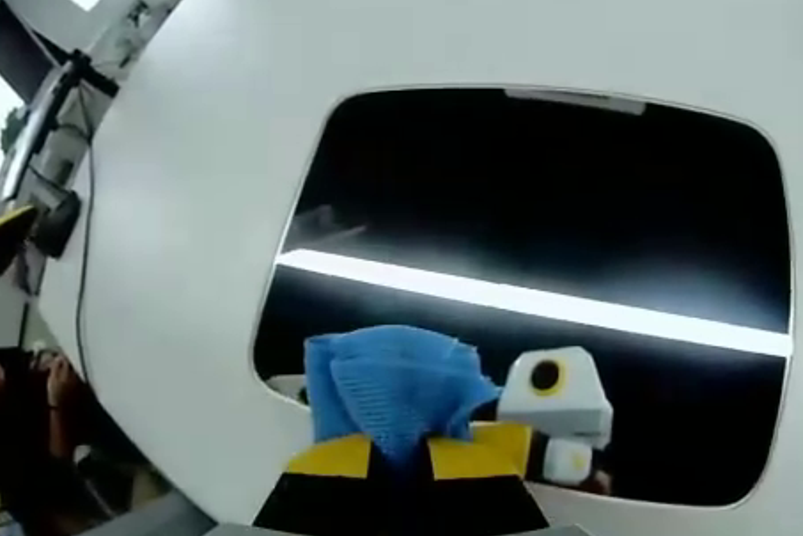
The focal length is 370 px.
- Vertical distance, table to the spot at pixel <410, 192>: 0.0 inches
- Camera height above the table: 5.3 inches
